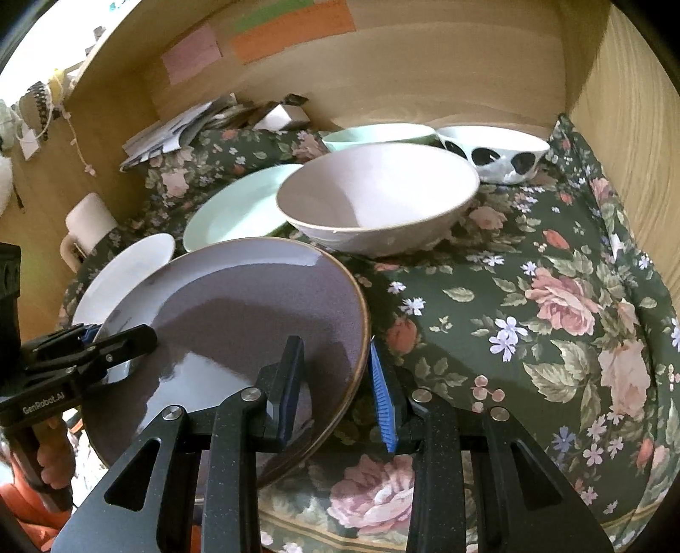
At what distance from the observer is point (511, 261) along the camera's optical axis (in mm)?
162

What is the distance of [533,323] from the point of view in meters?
0.120

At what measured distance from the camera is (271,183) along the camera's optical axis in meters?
0.351

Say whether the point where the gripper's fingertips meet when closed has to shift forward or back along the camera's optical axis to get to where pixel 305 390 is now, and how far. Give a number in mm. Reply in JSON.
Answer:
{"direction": "back", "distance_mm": 18}

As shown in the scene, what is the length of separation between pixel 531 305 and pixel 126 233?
1.773ft

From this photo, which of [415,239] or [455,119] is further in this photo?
[455,119]

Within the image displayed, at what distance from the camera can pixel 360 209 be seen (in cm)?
24.1

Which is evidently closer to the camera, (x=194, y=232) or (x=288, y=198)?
(x=288, y=198)

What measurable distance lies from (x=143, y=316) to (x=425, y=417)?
210 mm

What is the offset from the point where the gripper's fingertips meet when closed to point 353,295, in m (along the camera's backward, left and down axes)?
(-0.012, -0.010, -0.030)

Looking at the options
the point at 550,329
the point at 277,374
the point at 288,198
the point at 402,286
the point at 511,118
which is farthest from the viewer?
the point at 511,118

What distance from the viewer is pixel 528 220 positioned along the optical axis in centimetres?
19.0

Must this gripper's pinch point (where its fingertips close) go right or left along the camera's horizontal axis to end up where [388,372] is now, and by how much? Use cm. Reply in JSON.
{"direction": "right", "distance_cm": 1.9}

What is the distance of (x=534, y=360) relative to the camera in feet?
0.348

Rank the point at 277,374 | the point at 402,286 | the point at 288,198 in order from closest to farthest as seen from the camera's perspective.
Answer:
the point at 277,374, the point at 402,286, the point at 288,198

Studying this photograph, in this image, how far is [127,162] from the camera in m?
0.332

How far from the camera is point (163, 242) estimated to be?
0.984 ft

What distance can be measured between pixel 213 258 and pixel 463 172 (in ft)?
0.704

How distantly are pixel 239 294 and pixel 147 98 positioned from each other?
1.917ft

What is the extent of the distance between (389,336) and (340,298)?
36 mm

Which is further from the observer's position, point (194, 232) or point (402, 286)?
point (194, 232)

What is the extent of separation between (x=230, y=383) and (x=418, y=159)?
0.239m

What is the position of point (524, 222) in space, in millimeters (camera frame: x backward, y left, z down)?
(-190, -175, -55)

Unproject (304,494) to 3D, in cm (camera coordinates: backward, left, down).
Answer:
(-10.2, 1.5, 10.9)

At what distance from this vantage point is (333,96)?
0.344 m

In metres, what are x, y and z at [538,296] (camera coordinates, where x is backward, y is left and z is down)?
(-0.133, -0.134, 0.009)

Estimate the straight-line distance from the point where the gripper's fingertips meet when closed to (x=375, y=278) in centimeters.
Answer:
7.2
